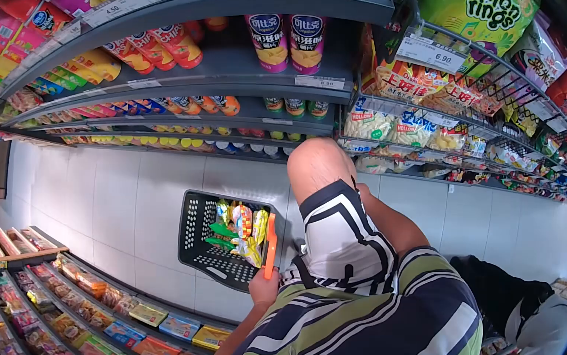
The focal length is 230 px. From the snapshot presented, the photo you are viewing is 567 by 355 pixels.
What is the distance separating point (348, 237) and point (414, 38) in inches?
14.28

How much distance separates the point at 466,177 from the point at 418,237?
1248 millimetres

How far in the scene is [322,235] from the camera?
1.454 ft

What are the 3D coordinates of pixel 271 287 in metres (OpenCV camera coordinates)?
(-0.030, 0.310, 0.589)

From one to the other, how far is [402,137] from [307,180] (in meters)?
0.494

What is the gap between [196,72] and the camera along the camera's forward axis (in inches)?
19.25

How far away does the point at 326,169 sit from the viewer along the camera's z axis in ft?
1.378

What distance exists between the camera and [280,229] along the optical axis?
4.879 feet

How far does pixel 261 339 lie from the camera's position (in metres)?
0.300

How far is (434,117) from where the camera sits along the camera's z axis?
1.453ft

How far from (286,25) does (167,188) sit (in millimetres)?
1543

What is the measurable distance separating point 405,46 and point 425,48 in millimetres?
28

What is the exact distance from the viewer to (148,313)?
1.219m

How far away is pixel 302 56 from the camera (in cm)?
38.9

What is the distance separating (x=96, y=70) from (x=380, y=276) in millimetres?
882

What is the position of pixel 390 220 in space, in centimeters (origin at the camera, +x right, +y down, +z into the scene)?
(25.9, 10.2, 49.9)

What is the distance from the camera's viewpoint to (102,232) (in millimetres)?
1590

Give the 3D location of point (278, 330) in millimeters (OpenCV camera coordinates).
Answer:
(-2, 265, 332)
